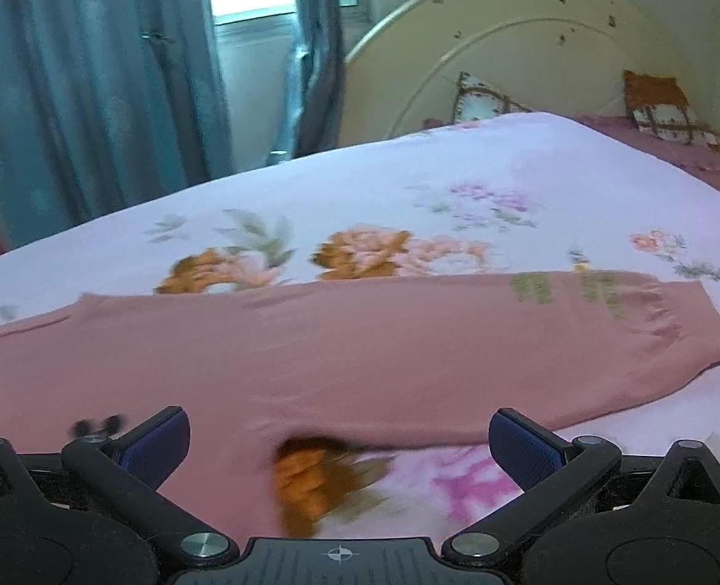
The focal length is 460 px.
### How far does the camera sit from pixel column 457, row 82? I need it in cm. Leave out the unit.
144.8

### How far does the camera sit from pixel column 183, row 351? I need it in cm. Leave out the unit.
34.8

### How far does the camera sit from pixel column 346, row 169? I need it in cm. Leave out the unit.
61.4

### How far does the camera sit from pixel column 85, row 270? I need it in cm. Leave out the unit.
47.3

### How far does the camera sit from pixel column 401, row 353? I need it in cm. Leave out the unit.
32.9

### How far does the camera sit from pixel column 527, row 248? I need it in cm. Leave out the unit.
43.1

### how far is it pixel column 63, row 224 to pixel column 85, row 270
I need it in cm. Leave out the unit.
104.2

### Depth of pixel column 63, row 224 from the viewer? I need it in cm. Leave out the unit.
126.6

